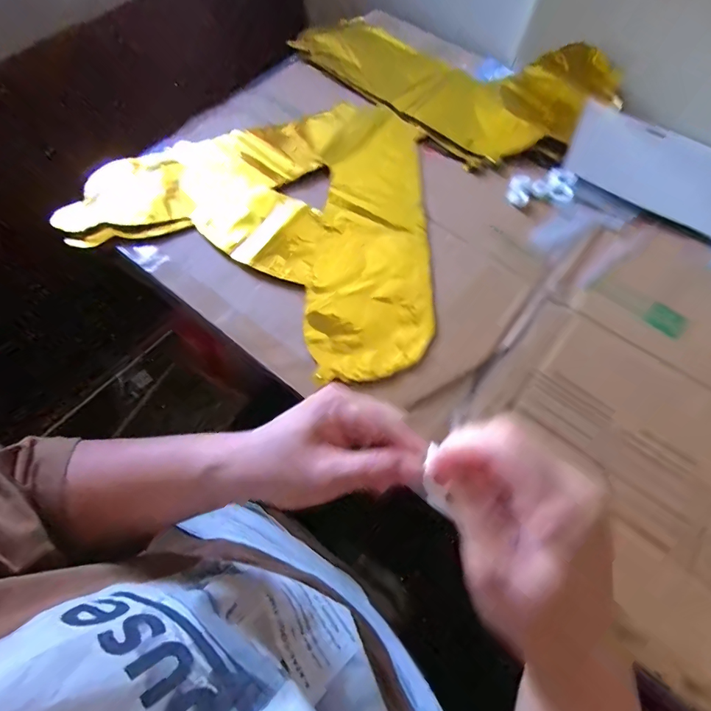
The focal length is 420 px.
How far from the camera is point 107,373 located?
433 mm

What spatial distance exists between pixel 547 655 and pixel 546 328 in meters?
0.321

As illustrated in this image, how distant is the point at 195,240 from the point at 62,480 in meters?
0.277

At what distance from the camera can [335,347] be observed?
15.63 inches

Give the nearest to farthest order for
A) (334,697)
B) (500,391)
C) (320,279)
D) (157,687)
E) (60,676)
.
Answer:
(60,676)
(157,687)
(334,697)
(500,391)
(320,279)

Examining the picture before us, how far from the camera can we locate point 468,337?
41.4cm

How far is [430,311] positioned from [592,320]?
16.5cm

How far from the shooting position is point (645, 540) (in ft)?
1.097

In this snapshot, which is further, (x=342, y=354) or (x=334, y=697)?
(x=342, y=354)

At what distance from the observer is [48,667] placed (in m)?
0.172

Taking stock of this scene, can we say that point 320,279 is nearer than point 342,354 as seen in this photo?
No

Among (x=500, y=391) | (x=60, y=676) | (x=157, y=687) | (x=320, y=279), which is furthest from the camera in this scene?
(x=320, y=279)

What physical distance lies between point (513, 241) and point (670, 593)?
0.351 meters

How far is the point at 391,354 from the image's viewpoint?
39.8cm

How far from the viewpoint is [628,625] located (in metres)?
0.313

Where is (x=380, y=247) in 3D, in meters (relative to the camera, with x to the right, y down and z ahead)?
(0.026, -0.116, 0.448)

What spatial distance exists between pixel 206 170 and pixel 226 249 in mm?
112

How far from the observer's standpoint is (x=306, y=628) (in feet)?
1.063

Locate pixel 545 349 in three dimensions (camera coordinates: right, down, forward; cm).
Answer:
(18.7, -0.5, 41.3)

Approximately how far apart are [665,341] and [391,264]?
282mm

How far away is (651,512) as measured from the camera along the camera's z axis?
0.341m

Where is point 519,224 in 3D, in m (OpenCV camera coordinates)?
(0.188, -0.151, 0.481)

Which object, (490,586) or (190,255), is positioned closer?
(490,586)
